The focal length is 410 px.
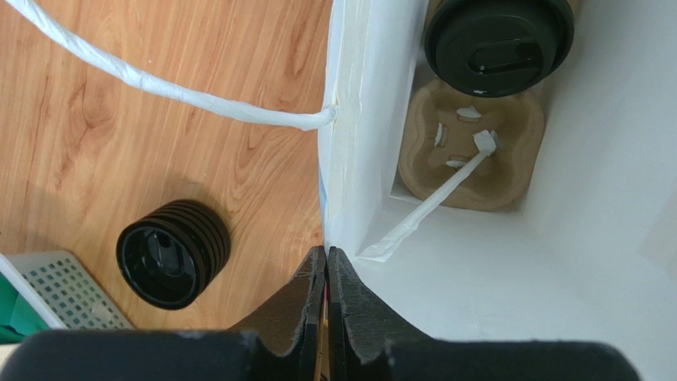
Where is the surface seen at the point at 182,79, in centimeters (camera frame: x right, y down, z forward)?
(-15.5, -11.0, 40.7)

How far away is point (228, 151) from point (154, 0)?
159 mm

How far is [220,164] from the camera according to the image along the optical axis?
0.42 meters

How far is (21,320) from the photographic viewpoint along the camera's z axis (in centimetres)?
35.5

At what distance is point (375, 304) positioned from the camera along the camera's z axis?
91 millimetres

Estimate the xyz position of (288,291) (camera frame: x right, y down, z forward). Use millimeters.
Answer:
(-12, 25, 99)

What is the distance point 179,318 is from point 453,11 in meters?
0.42

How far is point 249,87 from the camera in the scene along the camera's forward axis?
39.9 centimetres

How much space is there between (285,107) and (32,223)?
343 mm

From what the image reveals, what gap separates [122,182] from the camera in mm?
442

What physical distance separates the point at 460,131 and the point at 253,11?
219 mm

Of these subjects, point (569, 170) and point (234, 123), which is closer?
point (569, 170)

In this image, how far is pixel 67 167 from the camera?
449 millimetres

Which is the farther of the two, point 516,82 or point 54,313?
point 54,313

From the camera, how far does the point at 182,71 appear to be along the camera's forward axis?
1.331 ft

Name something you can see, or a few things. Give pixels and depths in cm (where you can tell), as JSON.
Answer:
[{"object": "tray", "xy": [450, 171], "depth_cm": 37.7}, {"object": "lidded cup", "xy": [500, 33], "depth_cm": 25.6}, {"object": "fallen handle", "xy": [434, 199]}]

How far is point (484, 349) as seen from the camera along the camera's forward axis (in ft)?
0.10

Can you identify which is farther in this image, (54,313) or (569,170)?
(54,313)
